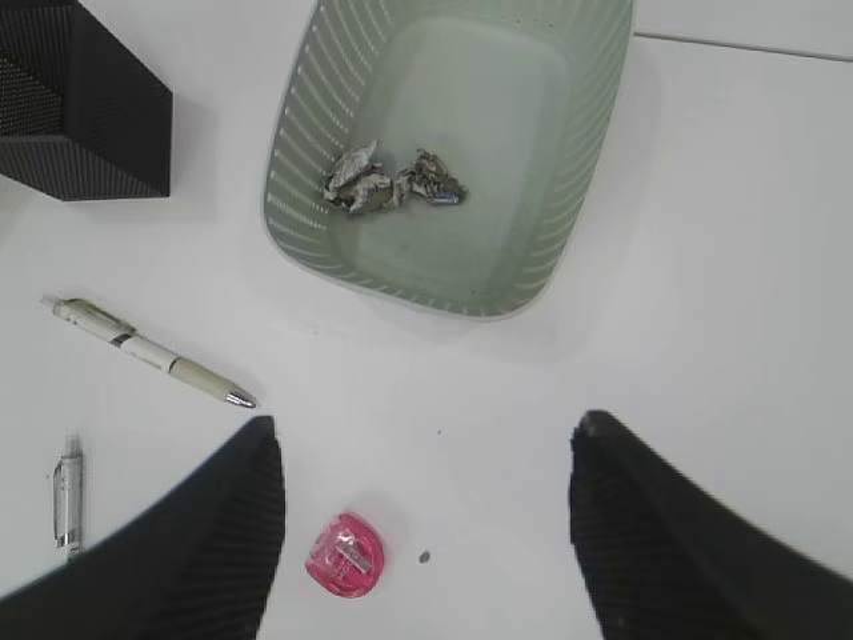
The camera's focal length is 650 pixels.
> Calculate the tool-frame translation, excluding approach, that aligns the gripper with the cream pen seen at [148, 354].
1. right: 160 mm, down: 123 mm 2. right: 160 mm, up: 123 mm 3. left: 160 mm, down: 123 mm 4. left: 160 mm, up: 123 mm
3.
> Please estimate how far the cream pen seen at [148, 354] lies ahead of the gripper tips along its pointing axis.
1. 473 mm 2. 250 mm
2.
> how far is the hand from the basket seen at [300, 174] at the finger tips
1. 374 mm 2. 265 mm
2.
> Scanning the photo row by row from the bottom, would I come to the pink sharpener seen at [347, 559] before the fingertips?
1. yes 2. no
1.
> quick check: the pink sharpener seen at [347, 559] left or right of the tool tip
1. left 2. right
1.
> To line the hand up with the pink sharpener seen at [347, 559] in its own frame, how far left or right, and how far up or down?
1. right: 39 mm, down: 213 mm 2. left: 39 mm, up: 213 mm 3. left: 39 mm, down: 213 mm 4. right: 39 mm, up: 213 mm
3.
